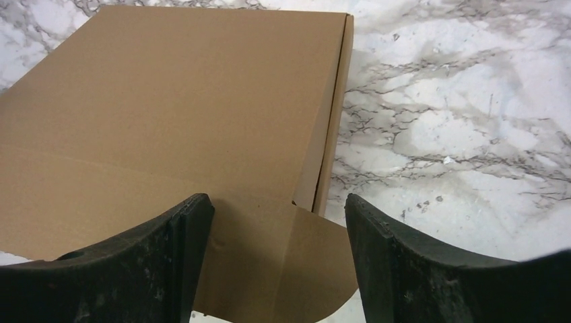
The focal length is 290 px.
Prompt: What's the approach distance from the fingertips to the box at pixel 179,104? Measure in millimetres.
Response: about 76 mm

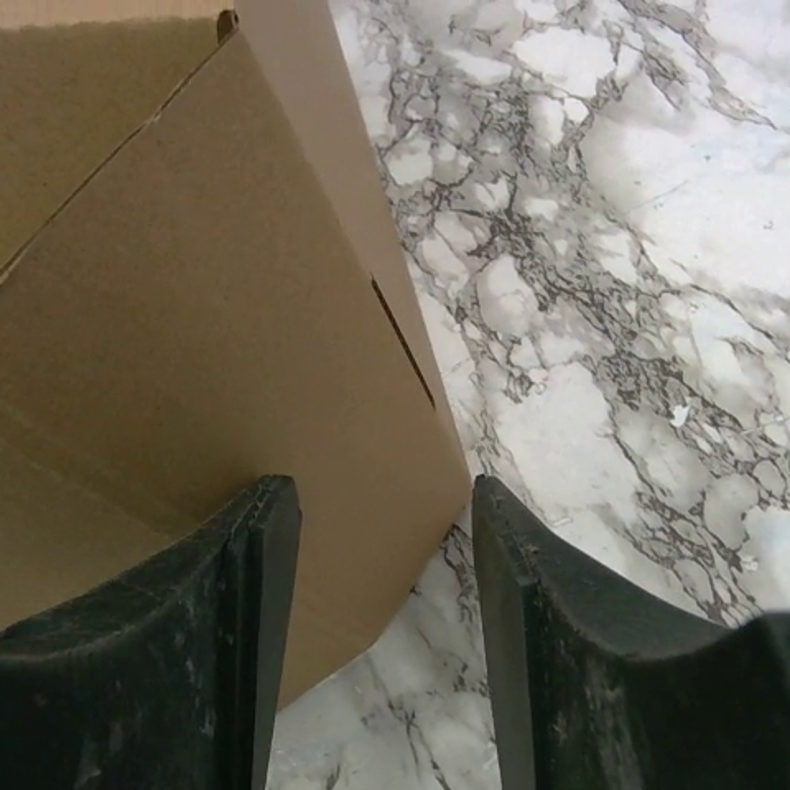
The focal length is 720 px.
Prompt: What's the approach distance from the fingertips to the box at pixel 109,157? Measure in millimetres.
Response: about 8 mm

